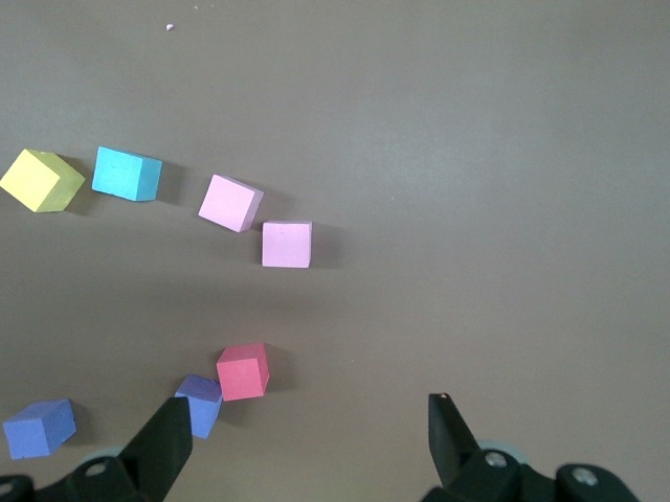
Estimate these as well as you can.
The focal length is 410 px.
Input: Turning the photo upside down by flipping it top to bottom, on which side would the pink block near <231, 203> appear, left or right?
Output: Left.
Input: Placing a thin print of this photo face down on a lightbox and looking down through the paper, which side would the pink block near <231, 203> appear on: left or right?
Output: Right.
